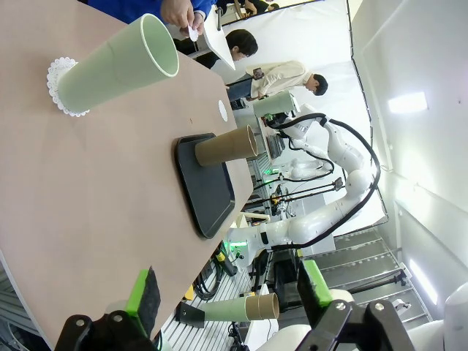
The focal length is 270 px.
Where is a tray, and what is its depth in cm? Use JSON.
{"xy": [207, 186], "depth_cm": 73.9}
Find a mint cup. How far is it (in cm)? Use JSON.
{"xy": [139, 58], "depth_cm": 25.4}
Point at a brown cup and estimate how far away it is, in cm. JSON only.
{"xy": [236, 144], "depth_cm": 66.9}
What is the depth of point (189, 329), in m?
0.702
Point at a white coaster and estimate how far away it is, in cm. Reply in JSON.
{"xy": [62, 65], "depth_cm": 30.9}
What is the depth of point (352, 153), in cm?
114.4
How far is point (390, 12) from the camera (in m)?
2.153
